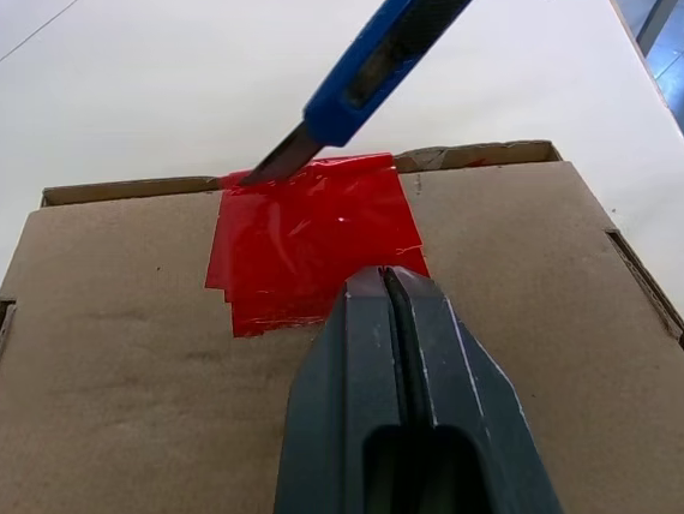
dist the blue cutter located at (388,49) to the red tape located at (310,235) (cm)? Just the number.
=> 4
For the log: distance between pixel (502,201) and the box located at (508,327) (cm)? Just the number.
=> 4
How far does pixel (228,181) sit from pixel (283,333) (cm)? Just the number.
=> 5
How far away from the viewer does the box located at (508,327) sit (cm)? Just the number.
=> 10
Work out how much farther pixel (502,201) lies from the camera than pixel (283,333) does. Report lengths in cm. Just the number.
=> 3
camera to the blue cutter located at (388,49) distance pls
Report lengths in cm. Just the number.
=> 9
